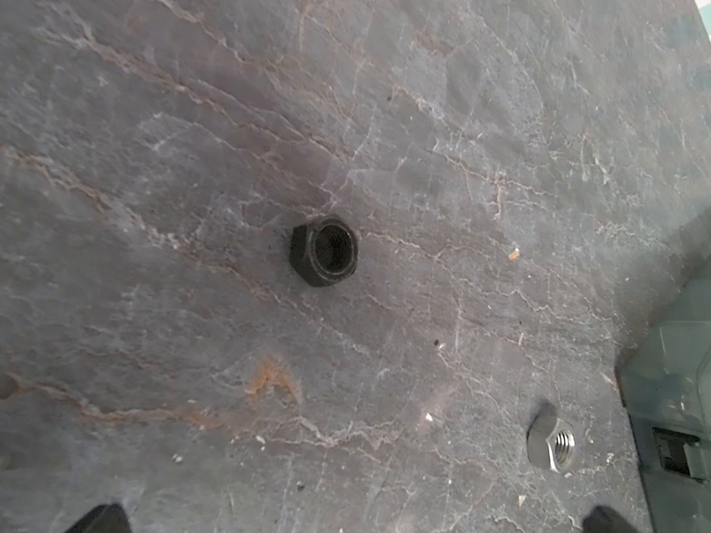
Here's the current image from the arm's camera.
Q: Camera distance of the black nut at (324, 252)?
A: around 0.157m
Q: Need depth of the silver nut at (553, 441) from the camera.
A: around 0.221m
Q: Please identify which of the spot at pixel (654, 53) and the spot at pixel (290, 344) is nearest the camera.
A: the spot at pixel (290, 344)
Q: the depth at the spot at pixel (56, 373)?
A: around 0.114m
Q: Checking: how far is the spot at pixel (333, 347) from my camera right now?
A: around 0.163m
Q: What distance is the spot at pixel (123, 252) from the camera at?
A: around 0.125m
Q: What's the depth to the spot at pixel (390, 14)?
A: around 0.190m
